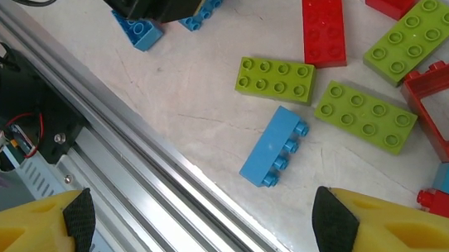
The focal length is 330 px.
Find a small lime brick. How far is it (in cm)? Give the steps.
Pixel: (368, 117)
Edge pixels: (356, 135), (374, 97)
Apparent span = √((374 − 356)² + (135 − 97)²) = 42 px
Real span ≈ 3.1 cm
Depth = focal length × real span ÷ apparent span = 330 × 3.1 ÷ 42 = 24.4 cm
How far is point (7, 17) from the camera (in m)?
0.52
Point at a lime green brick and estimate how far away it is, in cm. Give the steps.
Pixel: (432, 21)
Edge pixels: (378, 72), (448, 6)
Apparent span = √((448 − 378)² + (72 − 6)²) = 96 px
Real span ≈ 6.6 cm
Depth = focal length × real span ÷ apparent span = 330 × 6.6 ÷ 96 = 22.7 cm
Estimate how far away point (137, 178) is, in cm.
33.6
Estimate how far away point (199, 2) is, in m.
0.27
